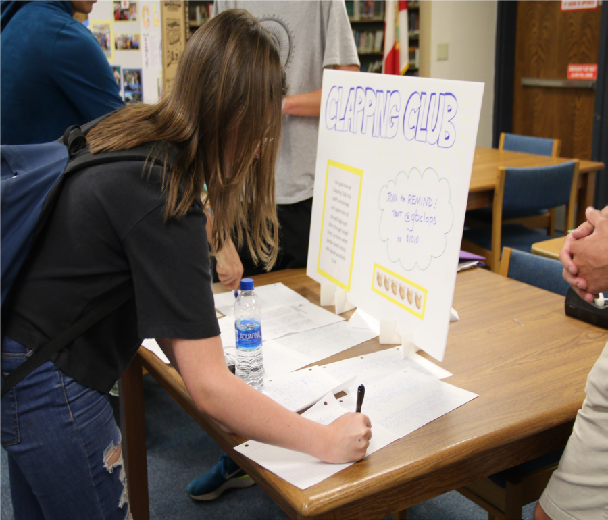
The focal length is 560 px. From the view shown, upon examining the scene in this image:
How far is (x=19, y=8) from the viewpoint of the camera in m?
1.66

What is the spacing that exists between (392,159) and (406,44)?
4.57m

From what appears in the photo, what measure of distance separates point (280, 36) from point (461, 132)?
38.1 inches

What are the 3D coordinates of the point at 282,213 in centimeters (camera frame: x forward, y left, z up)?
(185, 7, 15)

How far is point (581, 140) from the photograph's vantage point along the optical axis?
4.81 m

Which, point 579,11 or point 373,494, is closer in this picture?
point 373,494

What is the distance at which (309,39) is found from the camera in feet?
5.91

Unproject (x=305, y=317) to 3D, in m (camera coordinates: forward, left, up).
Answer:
(1.41, 0.00, -0.14)

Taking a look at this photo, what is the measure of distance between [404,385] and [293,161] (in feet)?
3.12

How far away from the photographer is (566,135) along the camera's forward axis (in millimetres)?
4922

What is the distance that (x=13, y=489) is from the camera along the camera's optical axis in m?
1.00

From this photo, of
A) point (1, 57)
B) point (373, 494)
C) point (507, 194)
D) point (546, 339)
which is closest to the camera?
point (373, 494)

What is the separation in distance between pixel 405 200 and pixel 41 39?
1130 mm

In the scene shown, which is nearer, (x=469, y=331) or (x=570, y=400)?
(x=570, y=400)

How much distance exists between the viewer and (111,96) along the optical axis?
168 cm

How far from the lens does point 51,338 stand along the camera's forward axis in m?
0.85

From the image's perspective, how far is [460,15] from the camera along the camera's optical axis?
17.3 feet

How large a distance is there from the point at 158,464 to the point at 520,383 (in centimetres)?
149

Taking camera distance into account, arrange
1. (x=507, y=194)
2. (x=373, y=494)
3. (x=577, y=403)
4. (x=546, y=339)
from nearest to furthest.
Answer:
(x=373, y=494) < (x=577, y=403) < (x=546, y=339) < (x=507, y=194)

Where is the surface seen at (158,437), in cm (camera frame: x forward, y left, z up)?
(225, 58, -71)

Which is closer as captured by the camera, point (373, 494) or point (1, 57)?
point (373, 494)

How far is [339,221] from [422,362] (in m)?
0.44

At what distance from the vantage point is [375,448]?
88 cm
